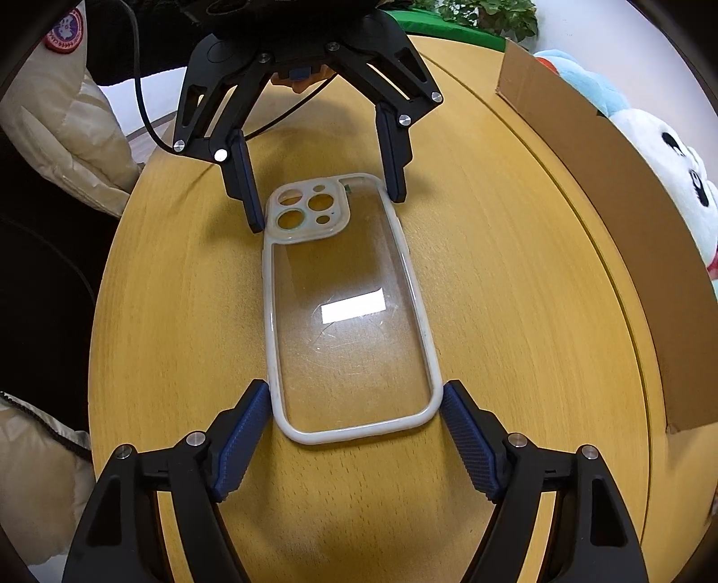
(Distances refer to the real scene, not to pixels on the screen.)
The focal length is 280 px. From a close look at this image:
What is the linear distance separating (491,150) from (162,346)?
310mm

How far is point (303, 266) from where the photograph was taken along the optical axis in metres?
0.154

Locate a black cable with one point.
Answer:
(144, 112)

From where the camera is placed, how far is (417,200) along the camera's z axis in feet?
0.577

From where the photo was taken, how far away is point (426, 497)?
0.107 m

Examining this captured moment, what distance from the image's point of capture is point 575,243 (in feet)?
0.540

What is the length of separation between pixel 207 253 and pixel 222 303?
0.138ft

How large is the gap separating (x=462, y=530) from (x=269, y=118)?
36.6cm

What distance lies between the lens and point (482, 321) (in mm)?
144

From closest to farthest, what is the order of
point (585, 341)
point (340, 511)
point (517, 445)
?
point (517, 445)
point (340, 511)
point (585, 341)

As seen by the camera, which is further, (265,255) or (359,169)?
(359,169)

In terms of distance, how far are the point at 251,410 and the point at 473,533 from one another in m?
0.125

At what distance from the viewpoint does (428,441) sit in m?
0.118

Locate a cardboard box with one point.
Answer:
(628, 202)

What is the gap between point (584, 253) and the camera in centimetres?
16.2

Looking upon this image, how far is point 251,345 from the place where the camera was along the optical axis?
0.140m

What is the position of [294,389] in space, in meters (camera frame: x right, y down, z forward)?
(-0.030, 0.039, 0.128)

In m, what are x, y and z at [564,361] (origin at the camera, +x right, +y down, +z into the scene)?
(0.129, 0.032, 0.132)

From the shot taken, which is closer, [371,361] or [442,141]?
[371,361]

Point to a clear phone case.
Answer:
[350, 337]
